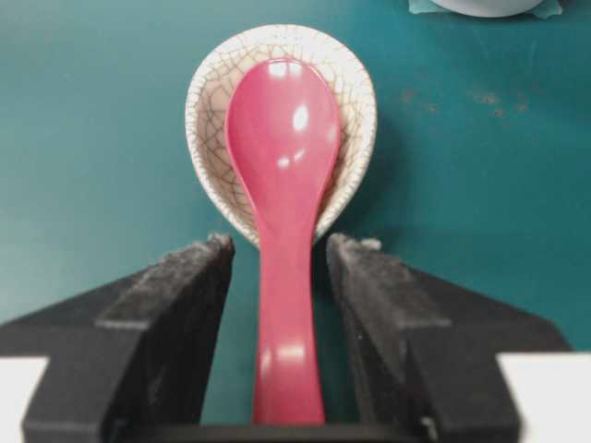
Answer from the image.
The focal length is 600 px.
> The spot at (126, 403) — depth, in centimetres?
8.3
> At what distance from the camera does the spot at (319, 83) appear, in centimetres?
20.7
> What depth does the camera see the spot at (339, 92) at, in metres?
0.208
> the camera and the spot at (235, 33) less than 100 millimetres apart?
no
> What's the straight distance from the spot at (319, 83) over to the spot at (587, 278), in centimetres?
11.0
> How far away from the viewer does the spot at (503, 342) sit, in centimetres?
8.3
